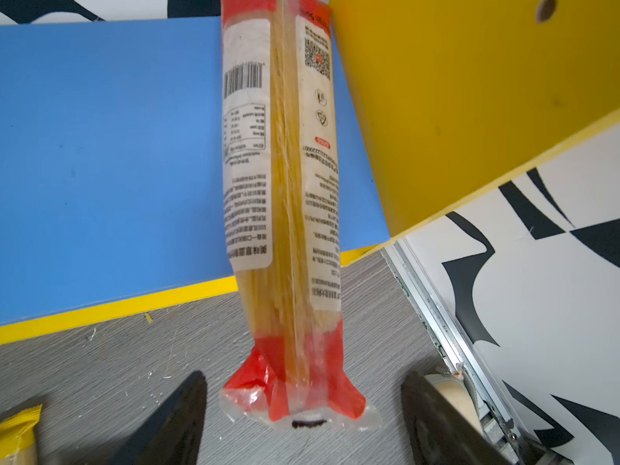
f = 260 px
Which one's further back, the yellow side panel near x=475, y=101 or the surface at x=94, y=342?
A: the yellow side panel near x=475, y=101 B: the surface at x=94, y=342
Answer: B
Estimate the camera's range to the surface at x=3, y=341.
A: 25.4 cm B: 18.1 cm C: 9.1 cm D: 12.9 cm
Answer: A
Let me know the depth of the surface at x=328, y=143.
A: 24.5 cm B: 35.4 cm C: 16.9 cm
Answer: C
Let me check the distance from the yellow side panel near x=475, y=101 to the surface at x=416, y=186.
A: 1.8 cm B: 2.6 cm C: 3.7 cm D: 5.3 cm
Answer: D
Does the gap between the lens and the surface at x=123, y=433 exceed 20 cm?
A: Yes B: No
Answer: A
